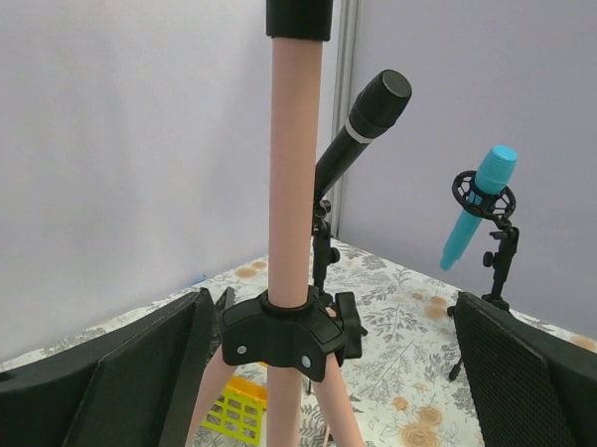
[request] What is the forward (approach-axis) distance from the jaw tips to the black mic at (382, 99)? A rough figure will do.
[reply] approximately 28 centimeters
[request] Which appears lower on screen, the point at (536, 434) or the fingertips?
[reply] the point at (536, 434)
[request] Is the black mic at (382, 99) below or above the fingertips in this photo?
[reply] above
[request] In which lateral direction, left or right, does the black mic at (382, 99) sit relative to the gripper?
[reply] right
